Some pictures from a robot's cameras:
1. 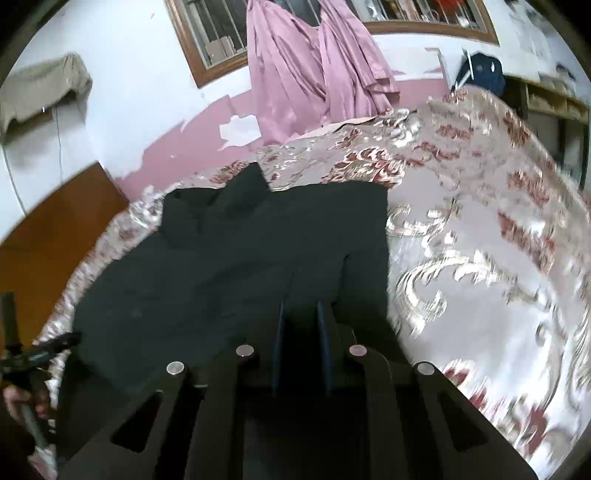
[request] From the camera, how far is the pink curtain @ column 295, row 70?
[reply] 816 millimetres or so.
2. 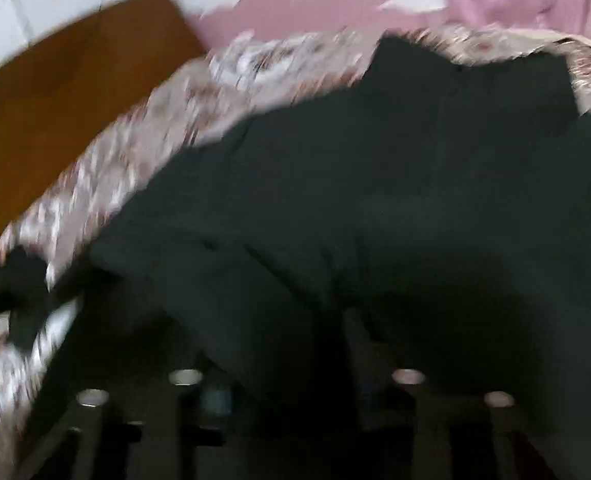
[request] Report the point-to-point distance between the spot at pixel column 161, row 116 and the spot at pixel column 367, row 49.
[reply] It's about 661 millimetres.
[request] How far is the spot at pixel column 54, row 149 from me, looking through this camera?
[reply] Close to 793 millimetres.
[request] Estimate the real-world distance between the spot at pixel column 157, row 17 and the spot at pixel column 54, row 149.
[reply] Somewhere around 697 millimetres.
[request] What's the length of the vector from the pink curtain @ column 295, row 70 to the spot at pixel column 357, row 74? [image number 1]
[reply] That's roughly 280 millimetres.
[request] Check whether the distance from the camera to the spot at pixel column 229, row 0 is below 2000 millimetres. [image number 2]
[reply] yep
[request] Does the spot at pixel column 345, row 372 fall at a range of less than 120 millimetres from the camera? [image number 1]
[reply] yep
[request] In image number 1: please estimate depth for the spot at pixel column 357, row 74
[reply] It's about 763 millimetres away.
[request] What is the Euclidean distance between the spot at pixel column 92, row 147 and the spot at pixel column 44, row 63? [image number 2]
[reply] Just about 380 millimetres.
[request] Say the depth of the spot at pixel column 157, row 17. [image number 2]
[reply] Depth: 992 millimetres.
